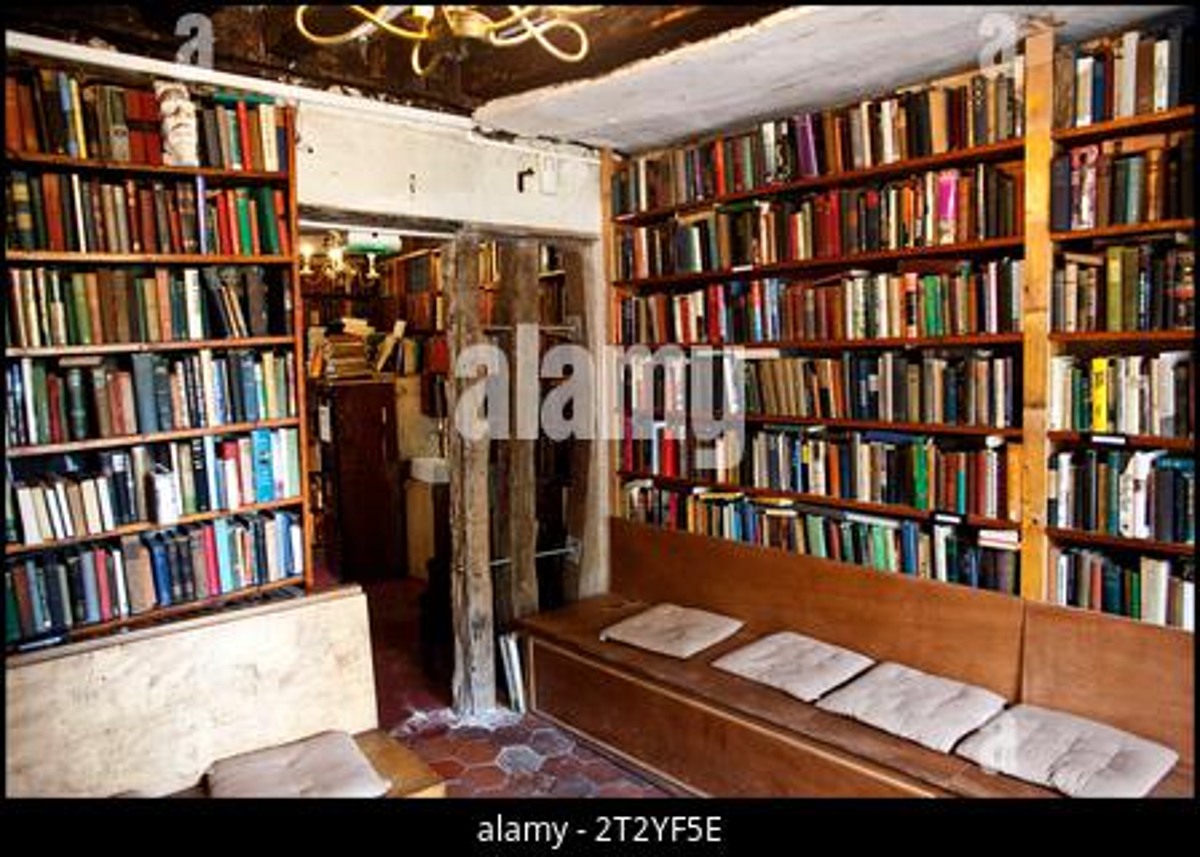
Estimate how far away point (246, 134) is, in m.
2.612
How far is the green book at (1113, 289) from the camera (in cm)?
237.3
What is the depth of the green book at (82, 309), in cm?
236.7
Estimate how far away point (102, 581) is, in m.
2.400
